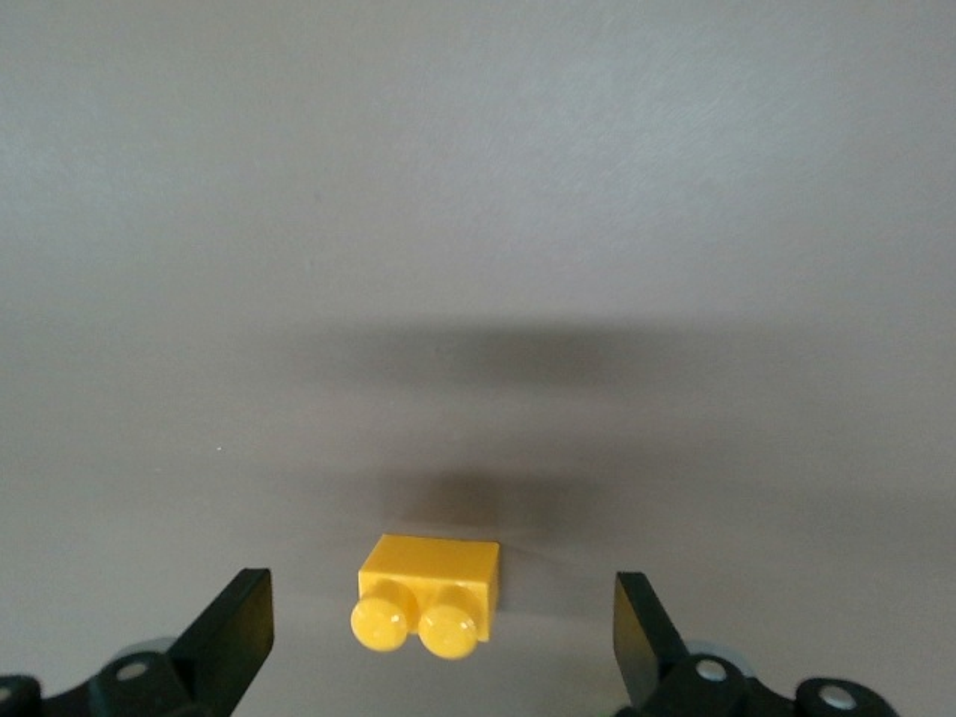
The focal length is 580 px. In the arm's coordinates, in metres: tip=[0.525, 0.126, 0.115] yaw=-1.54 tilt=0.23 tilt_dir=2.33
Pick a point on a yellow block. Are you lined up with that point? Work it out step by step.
Yellow block: at (426, 586)
Going straight down, the gripper lands at: (503, 433)
Offset right in the image: about -0.032 m
Offset up in the image: about -0.062 m
Image right, in the arm's axes = (cos(yaw), sin(yaw)) = (cos(-1.54), sin(-1.54)) = (0.031, -1.000)
Image up, in the arm's axes = (-sin(yaw), cos(yaw)) = (1.000, 0.031)
Move = offset right * image right + offset up * image up = -0.032 * (0.031, -1.000) + (-0.062) * (1.000, 0.031) = (-0.063, 0.030) m
New position = tip + move = (0.525, 0.126) + (-0.063, 0.030) = (0.462, 0.156) m
Length of the move = sqrt((-0.063)^2 + 0.030^2) = 0.070 m
Lined up (within 0.02 m)? 0.070 >= 0.02, so no
